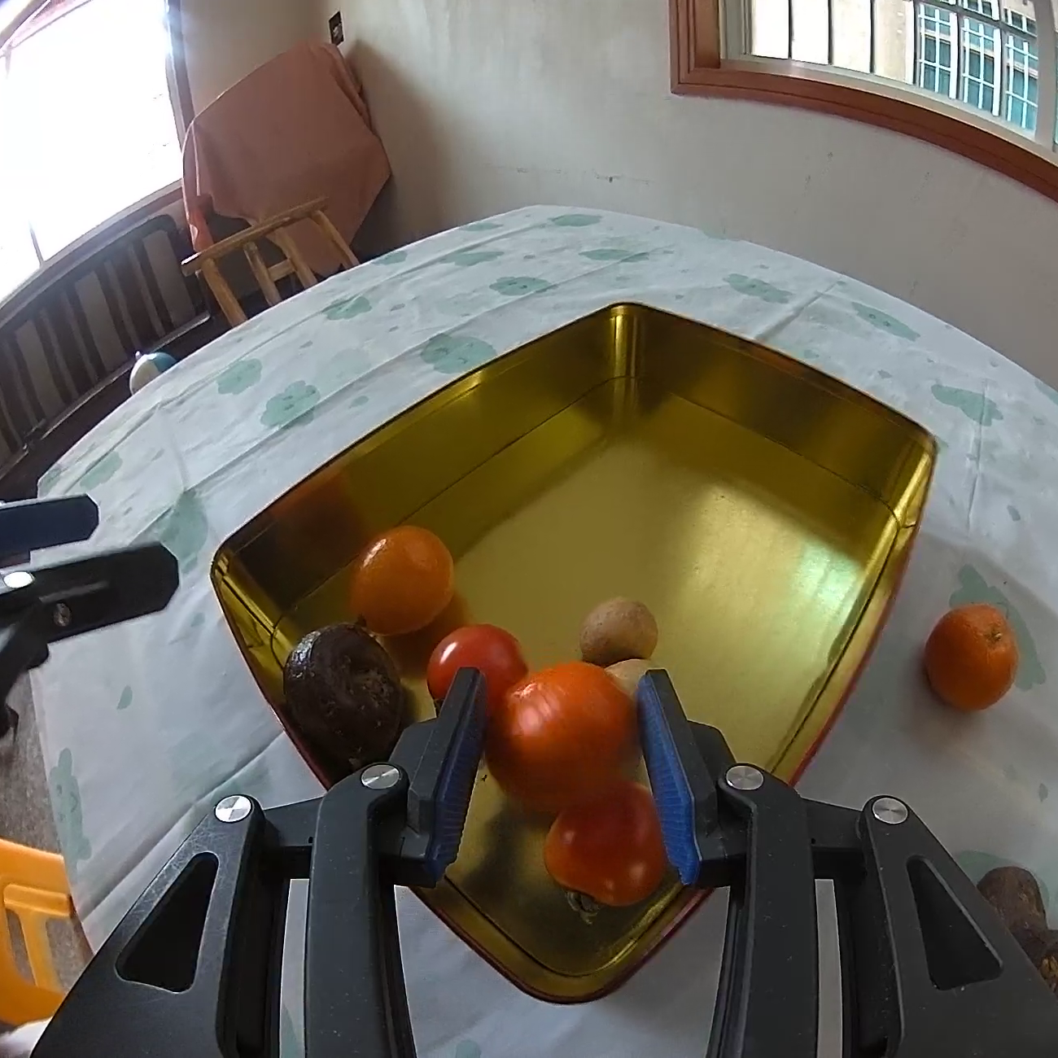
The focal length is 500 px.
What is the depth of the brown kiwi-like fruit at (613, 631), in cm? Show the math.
Real size ≈ 2.5 cm
Edges: (578, 639), (657, 623)
Size in the image = √((657 − 578)² + (639 − 623)²) = 81 px
Distance = focal length × real size / size in the image = 500 × 2.5 / 81 = 15.4 cm
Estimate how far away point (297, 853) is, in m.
0.062
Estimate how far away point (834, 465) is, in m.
0.212
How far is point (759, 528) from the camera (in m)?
0.200
